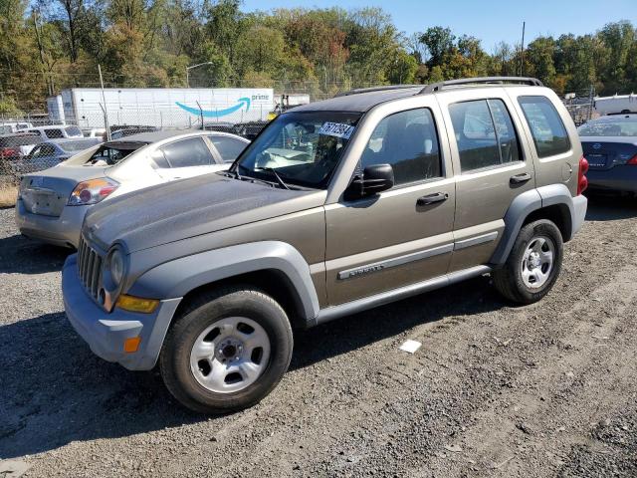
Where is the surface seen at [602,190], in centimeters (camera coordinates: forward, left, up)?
(859, -455, 77)

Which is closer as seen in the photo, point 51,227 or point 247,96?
point 51,227

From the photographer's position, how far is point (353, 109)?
13.0 feet

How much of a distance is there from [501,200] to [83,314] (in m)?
3.21

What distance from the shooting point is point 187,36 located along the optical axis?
2717 inches

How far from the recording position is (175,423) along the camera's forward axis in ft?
10.7

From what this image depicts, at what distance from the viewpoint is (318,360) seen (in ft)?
13.1

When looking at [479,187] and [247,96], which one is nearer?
[479,187]

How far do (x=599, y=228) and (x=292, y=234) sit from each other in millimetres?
5968

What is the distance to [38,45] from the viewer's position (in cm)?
5147

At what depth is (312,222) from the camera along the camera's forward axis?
3420 millimetres

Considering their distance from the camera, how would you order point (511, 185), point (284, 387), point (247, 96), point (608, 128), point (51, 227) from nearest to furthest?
point (284, 387) < point (511, 185) < point (51, 227) < point (608, 128) < point (247, 96)

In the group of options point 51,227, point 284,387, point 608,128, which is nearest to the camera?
point 284,387

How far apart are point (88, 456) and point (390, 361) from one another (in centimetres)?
206

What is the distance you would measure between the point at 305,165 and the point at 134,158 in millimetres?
3836

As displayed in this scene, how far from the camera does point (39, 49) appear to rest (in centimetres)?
5116

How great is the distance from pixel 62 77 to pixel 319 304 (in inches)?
2026

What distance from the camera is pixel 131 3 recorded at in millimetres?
59219

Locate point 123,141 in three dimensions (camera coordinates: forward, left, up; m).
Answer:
(7.56, 2.74, 1.37)

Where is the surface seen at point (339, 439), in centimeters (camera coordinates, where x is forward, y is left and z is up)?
(304, -12, -114)

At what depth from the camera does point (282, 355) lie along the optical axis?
3379 millimetres

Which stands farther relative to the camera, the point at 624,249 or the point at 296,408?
the point at 624,249

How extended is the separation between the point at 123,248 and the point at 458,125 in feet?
8.64
